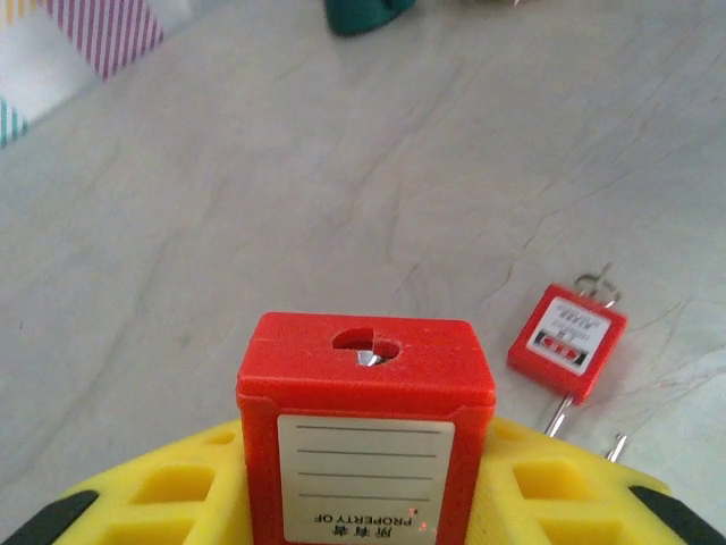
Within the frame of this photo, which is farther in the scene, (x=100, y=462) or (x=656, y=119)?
(x=656, y=119)

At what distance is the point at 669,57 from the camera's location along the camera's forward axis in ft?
1.025

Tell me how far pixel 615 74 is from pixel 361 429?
1.156ft

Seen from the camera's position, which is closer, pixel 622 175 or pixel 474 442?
pixel 474 442

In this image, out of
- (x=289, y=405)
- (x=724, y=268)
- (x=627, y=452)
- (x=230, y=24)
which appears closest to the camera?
(x=289, y=405)

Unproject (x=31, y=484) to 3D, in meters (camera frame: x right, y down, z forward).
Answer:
(-0.188, 0.121, 0.254)

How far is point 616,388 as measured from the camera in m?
0.212

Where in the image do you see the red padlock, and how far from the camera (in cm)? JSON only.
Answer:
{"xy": [363, 419], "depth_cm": 6.5}

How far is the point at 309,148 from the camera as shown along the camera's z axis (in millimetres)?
348

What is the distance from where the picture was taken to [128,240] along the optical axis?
0.340 meters

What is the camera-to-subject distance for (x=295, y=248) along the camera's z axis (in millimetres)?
300

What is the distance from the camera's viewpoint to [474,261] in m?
0.264

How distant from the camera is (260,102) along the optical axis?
393 mm

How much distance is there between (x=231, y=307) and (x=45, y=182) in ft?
0.853

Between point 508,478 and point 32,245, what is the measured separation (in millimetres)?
419

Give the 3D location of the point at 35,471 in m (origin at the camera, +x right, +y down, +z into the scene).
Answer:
(-0.188, 0.116, 0.258)

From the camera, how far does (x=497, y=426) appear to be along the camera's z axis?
0.278ft

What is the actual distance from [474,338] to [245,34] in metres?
0.484
